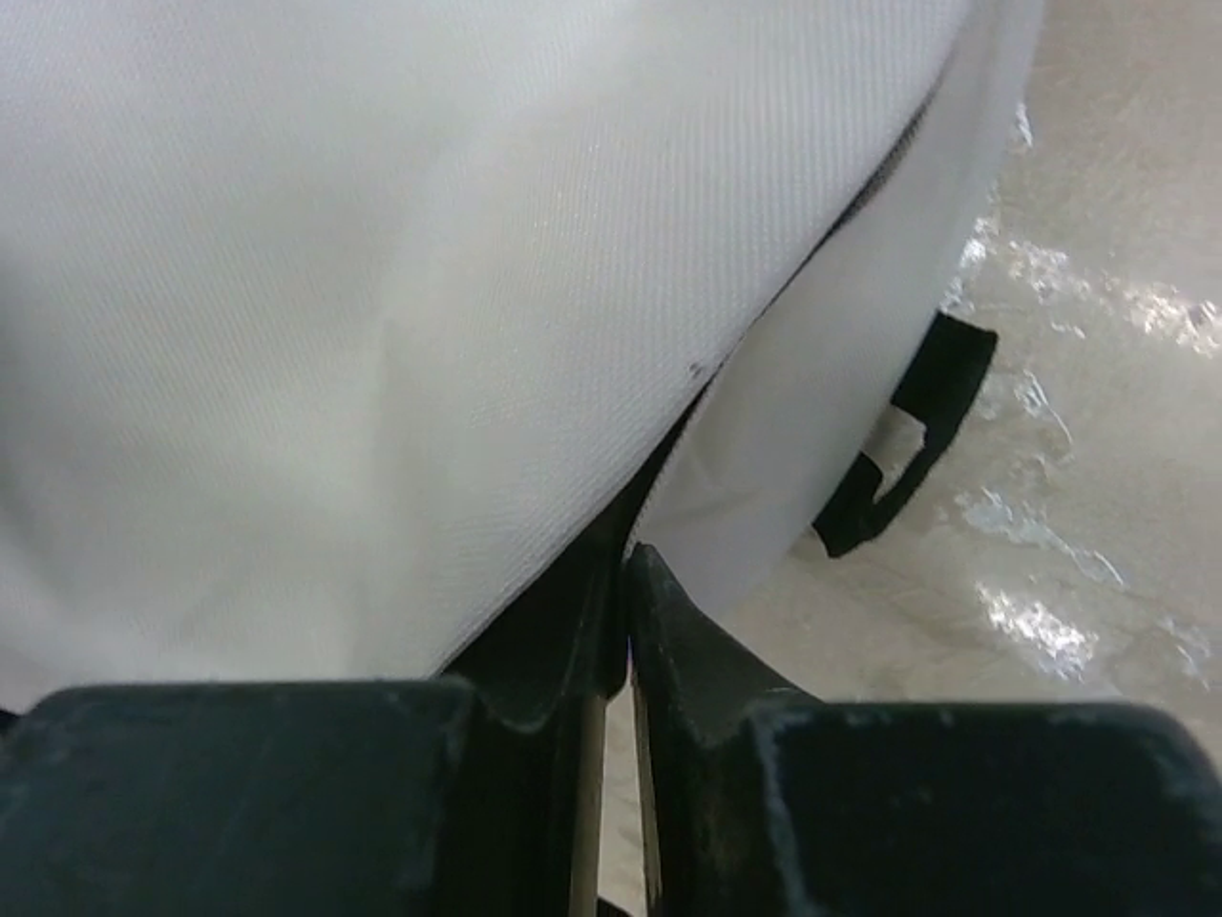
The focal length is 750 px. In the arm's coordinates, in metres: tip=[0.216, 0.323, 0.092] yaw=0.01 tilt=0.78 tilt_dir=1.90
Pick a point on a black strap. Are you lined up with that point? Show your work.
Black strap: at (940, 386)
Going straight down, the gripper lands at: (674, 515)
Gap right in the picture ≈ 0.063 m
Gap up in the picture ≈ 0.032 m
Picture right, in the arm's axes = (cos(yaw), sin(yaw)) = (cos(0.01), sin(0.01)) = (1.000, 0.010)
Picture up, in the arm's axes = (-sin(yaw), cos(yaw)) = (-0.010, 1.000)
Move = gap right × picture right + gap up × picture up = 0.063 × (1.000, 0.010) + 0.032 × (-0.010, 1.000) = (0.063, 0.033) m
New position = tip + move = (0.216, 0.323) + (0.063, 0.033) = (0.279, 0.356) m
Length of the move = √(0.063² + 0.033²) = 0.071 m
Lined up (within 0.02 m)? 0.071 ≥ 0.02, so no
